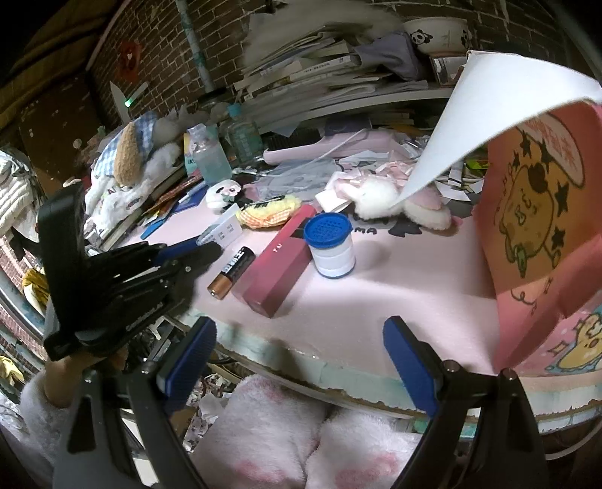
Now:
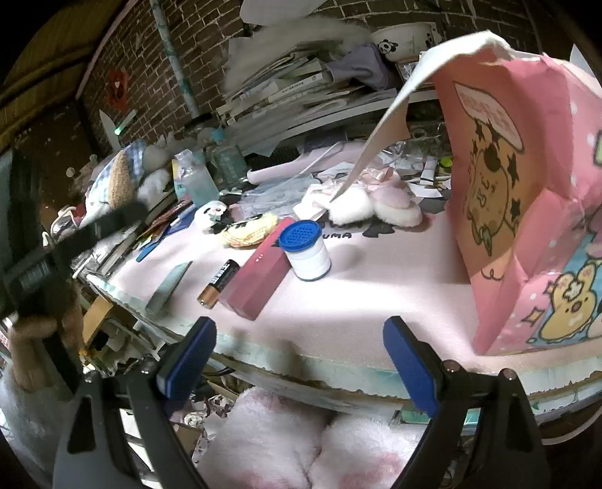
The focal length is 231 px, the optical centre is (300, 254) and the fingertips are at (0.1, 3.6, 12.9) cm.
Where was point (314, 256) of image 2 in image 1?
[340, 255]
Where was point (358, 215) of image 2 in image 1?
[386, 211]
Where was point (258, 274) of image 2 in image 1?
[277, 267]
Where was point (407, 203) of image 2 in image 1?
[438, 205]
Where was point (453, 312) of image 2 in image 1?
[477, 327]
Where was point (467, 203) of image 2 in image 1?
[499, 215]
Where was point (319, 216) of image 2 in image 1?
[344, 207]
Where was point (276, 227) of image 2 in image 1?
[298, 210]
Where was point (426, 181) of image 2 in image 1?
[454, 182]
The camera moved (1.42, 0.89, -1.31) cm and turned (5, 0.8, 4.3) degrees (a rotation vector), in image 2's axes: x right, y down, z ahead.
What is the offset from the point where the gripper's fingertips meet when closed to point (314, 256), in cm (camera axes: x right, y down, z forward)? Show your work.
Same point in image 1: (340, 255)
Lens distortion: small
With the camera's turn undone = (340, 255) rotated by (-5, -0.8, -4.3) degrees = (338, 272)
Disparity in x = 338 - 314 = 24 px
Pixels from centre = 338 - 300 = 38 px
Depth = (focal length · move right - pixels from centre · move ahead) / disparity = (231 · 1.42 - 38 · (-1.31)) / 24 = (328.02 - (-49.78)) / 24 = 377.8 / 24 = 15.7 cm
Right of the camera = (x - centre x) · depth / focal length = (314 - 300) · 15.7 / 231 = 1.0 cm
Down from the camera = (y - centre y) · depth / focal length = (256 - 254) · 15.7 / 231 = 0.1 cm
Offset = (right, down, depth) - fingertips = (1.0, 0.1, 15.7) - (0.1, 3.6, 12.9) = (0.9, -3.5, 2.8) cm
Between the fingers? no
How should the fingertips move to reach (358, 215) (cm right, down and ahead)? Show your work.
Same point in image 1: (386, 211)
Lens distortion: too large to triangulate
Depth ≈ 18.5 cm
Right of the camera ≈ 4.8 cm
Down from the camera ≈ -3.2 cm
Offset = (right, down, depth) - fingertips = (4.8, -3.2, 18.5) - (0.1, 3.6, 12.9) = (4.7, -6.8, 5.6) cm
Between the fingers? no
